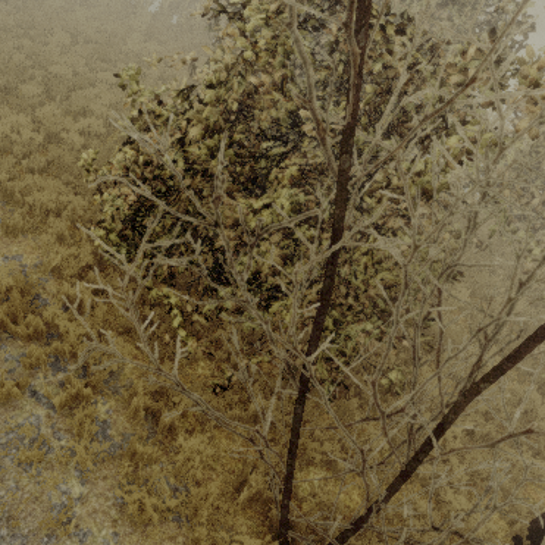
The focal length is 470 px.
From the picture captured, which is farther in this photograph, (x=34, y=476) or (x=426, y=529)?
(x=34, y=476)

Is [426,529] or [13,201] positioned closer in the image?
[426,529]

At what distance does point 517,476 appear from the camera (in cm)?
724

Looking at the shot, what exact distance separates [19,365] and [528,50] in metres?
6.38

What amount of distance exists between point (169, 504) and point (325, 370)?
2.41 meters

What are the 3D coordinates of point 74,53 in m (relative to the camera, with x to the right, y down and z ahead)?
(-5.90, -6.52, 12.61)

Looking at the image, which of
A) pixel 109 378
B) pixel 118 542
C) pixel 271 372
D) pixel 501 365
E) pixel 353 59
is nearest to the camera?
pixel 353 59

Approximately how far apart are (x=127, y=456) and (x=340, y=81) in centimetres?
486

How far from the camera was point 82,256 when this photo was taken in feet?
23.2

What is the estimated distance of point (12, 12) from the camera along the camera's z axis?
13931 mm

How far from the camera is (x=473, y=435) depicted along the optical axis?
295 inches

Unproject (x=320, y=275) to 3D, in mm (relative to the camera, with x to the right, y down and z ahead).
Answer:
(525, -6, 5622)

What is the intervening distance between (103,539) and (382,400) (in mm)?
4271

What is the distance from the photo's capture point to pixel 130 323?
6883 millimetres

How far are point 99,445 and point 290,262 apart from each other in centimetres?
292

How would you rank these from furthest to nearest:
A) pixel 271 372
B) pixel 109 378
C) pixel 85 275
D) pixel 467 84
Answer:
pixel 85 275 → pixel 271 372 → pixel 109 378 → pixel 467 84

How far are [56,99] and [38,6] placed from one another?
698 centimetres

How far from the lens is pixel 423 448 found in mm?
3735

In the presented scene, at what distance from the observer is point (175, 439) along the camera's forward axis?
6029 mm

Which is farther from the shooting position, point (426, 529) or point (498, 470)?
point (498, 470)

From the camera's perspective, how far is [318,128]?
8.66 ft

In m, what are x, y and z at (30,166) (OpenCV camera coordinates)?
(-4.89, -2.13, 8.73)

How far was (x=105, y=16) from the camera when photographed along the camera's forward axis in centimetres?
1494
